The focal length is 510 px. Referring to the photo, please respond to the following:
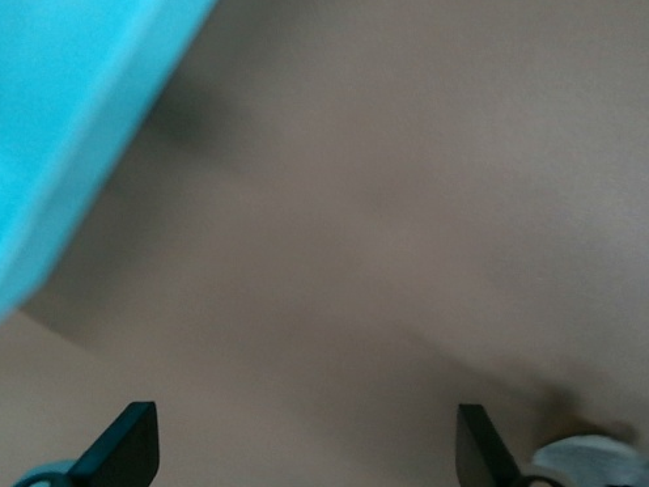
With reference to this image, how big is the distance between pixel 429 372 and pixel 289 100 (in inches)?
8.72

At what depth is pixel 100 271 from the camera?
368 millimetres

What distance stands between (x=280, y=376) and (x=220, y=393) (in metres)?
0.05

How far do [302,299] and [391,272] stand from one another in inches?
2.62

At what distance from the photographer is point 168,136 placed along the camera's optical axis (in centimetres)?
33.2

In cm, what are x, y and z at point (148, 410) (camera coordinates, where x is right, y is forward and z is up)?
(-5.1, 14.7, -4.8)

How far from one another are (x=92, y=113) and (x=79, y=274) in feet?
0.59

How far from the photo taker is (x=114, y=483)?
126 mm

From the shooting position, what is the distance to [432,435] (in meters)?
0.40

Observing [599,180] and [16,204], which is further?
[16,204]

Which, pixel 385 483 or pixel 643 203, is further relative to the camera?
pixel 385 483

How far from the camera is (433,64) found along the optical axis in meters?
0.31

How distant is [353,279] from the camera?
1.176ft

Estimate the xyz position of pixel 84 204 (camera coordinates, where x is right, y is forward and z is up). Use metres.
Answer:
(-0.159, 0.340, 0.026)

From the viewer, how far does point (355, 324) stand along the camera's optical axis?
37.0 cm

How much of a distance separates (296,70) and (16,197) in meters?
0.21

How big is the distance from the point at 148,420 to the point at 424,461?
31.8cm

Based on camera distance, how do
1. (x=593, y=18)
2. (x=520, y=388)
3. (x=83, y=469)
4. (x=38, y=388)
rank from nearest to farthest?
(x=83, y=469), (x=593, y=18), (x=520, y=388), (x=38, y=388)

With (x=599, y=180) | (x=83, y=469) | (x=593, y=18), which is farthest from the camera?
(x=599, y=180)

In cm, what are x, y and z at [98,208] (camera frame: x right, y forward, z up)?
(-15.5, 35.2, 2.4)

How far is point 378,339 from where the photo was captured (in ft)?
1.23

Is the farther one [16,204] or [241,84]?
[16,204]

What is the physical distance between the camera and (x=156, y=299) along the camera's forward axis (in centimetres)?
37.3
